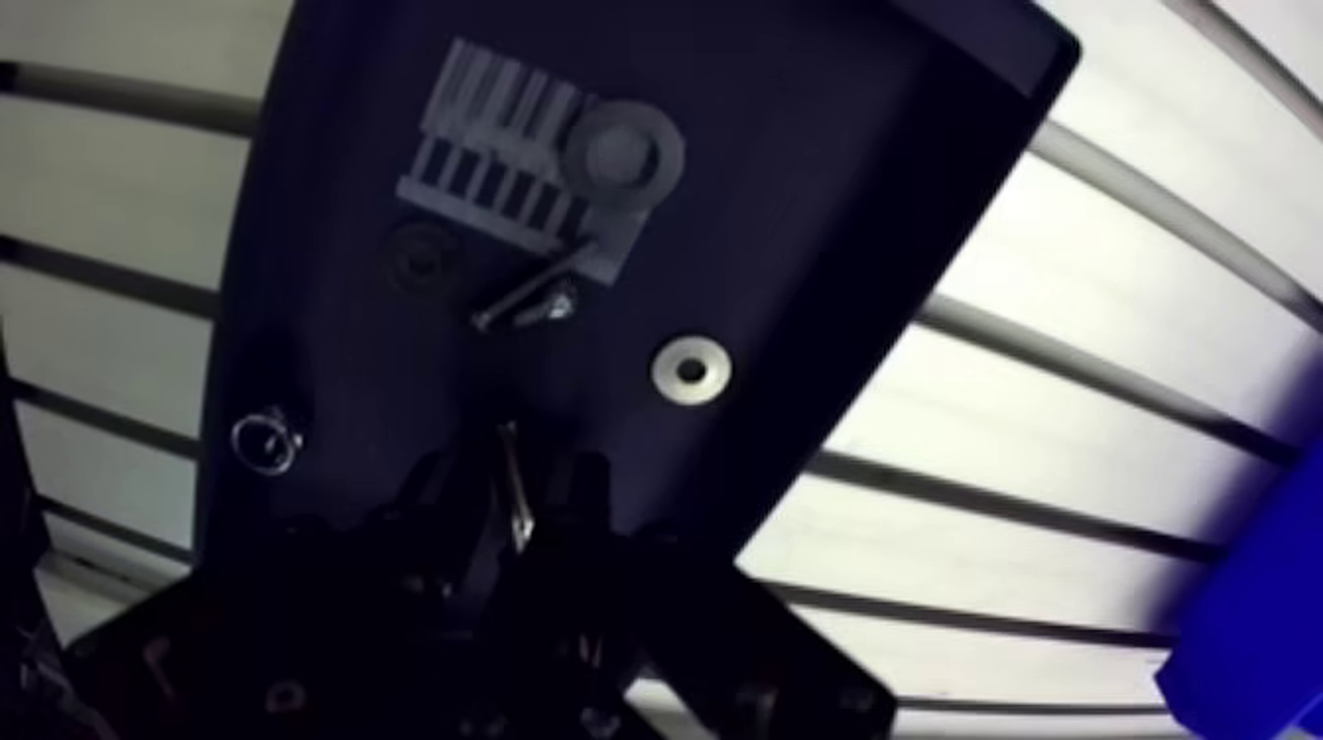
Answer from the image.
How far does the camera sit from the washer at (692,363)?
Estimated at 17.0 centimeters.
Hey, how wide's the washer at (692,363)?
Just about 1.8 centimeters.
